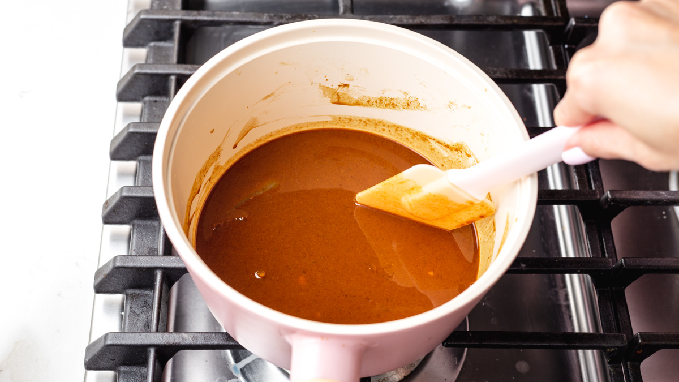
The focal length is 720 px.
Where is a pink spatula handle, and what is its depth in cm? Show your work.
Pixel: (519, 162)
Opposite edges: (454, 184), (580, 127)
Span in pixels = √((580 - 454)² + (184 - 127)²) = 138 px
Physical span ≈ 6.3 cm
Distance = focal length × physical span / span in pixels = 720 × 6.3 / 138 = 32.9 cm
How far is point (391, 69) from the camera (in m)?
0.395
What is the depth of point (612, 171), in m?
0.440
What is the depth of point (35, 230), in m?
0.397
